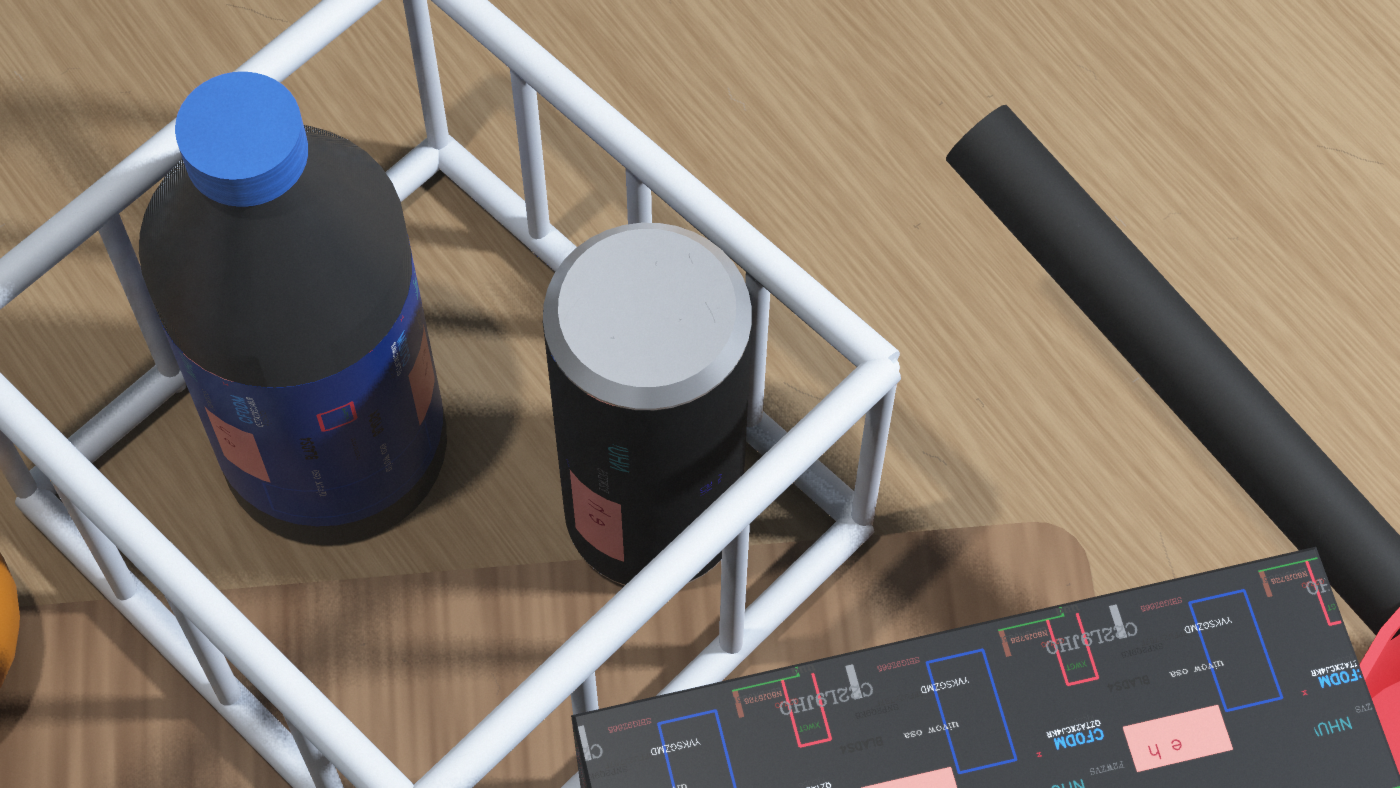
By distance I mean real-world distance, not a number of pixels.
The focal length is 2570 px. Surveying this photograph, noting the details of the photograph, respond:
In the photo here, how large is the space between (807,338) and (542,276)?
0.280ft

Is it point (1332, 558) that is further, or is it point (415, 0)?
point (415, 0)

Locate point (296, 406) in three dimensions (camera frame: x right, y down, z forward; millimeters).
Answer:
(-106, 3, 675)

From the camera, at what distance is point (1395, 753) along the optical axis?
734 mm

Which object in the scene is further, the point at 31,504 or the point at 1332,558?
the point at 31,504

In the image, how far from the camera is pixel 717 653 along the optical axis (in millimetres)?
737

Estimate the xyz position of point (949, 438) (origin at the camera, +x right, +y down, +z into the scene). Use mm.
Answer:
(76, 14, 780)

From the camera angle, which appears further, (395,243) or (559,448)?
(559,448)

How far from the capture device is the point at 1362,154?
824 millimetres

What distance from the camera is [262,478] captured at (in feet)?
2.374

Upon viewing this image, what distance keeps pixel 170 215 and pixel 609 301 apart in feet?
0.367

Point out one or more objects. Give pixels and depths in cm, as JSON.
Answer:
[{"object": "bottle", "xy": [294, 315], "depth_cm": 64.3}]

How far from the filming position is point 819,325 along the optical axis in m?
0.668

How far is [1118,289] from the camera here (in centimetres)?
67.4

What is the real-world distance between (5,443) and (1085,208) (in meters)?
0.308

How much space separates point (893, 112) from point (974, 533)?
0.148m

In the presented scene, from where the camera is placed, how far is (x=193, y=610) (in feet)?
2.072

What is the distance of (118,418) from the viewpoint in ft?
2.520
